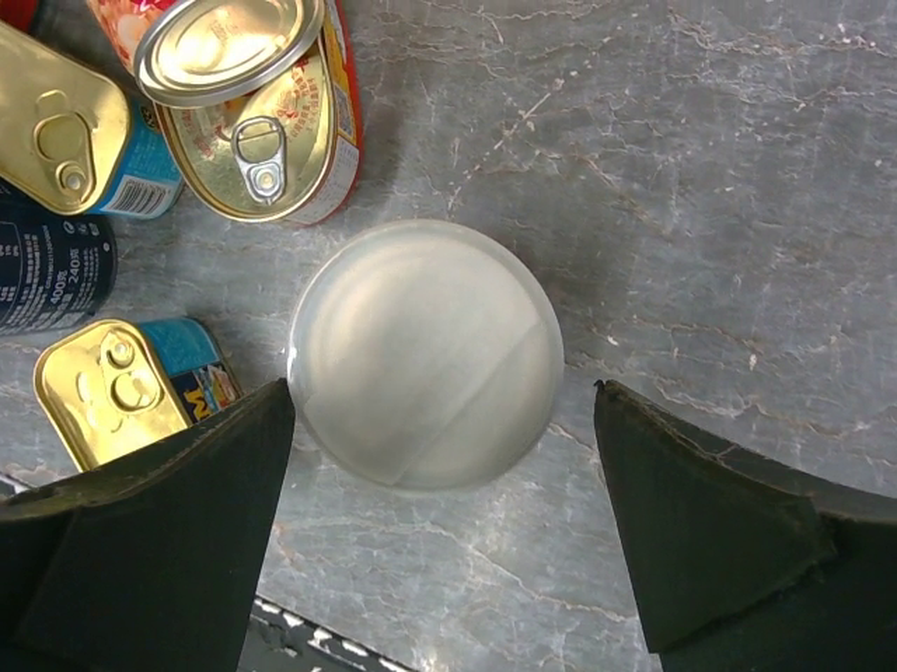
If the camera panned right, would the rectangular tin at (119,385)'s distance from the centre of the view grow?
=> yes
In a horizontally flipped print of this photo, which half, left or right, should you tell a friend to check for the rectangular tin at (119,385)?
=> right
